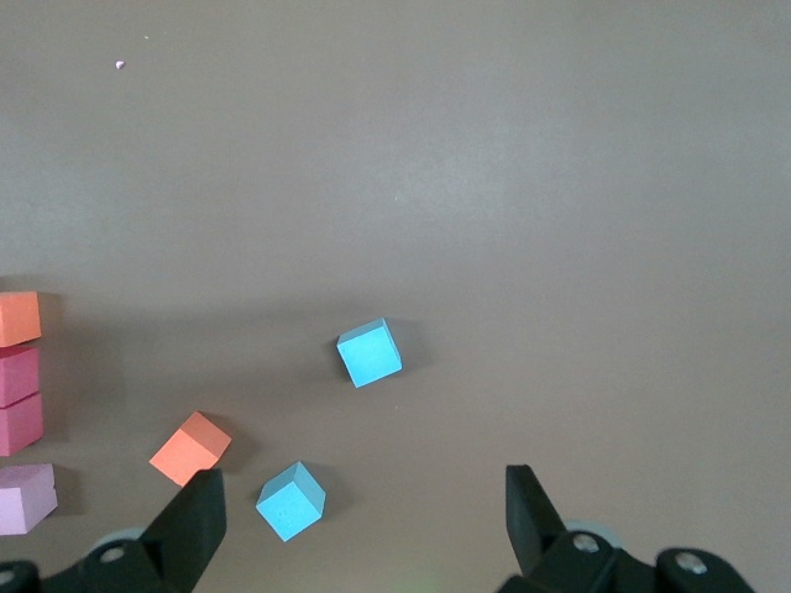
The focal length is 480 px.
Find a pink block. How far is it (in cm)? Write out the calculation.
Position in the image: (29, 499)
Endpoints: (28, 466), (28, 531)
Size in pixels = 531 - 466 = 65 px
Actual size ≈ 8.0 cm
Distance = focal length * actual size / size in pixels = 480 * 8.0 / 65 = 59.1 cm
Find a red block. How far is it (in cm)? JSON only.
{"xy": [22, 416], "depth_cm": 58.5}
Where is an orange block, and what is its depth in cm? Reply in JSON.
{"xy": [199, 444], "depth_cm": 58.3}
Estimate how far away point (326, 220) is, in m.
0.606
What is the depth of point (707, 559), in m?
0.094
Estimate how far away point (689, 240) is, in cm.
62.7
